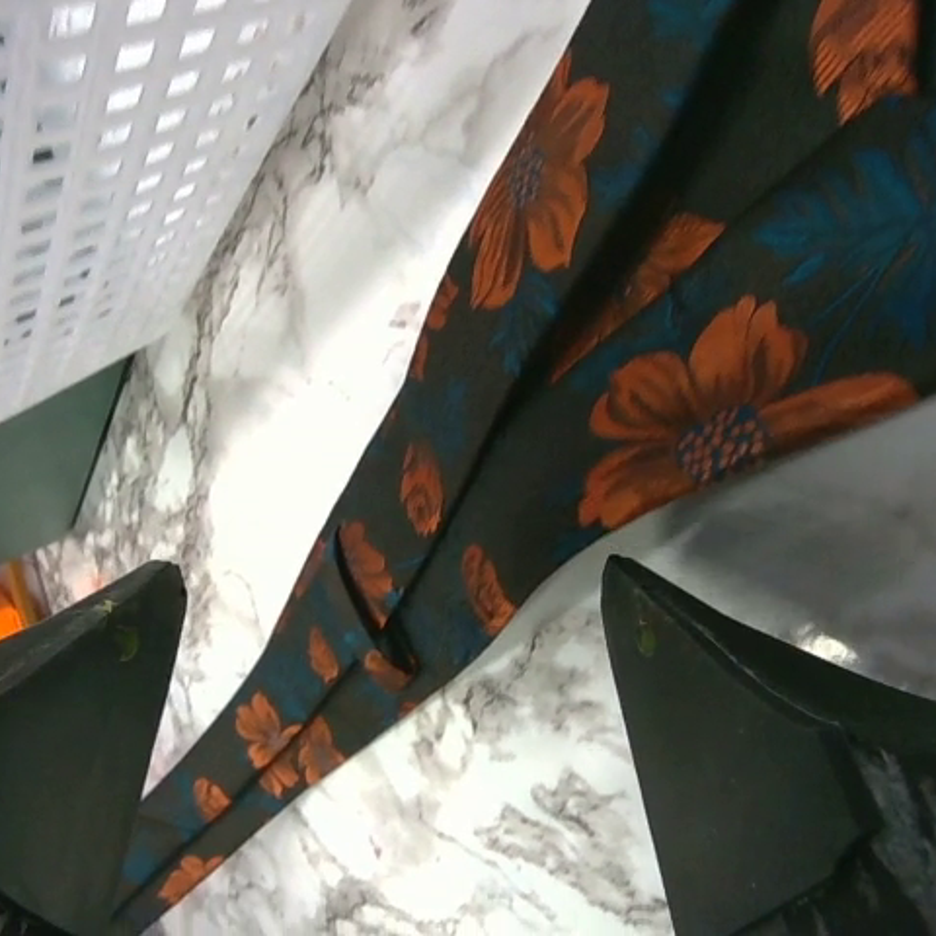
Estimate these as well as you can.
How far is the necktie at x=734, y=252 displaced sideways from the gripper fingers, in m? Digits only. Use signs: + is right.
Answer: +0.055
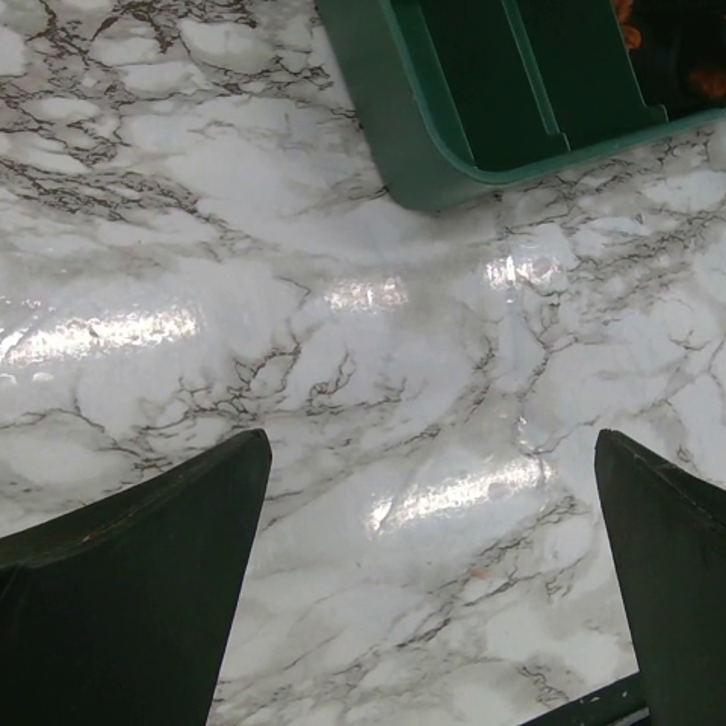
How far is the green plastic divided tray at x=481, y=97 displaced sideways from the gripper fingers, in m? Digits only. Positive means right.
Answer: +0.020
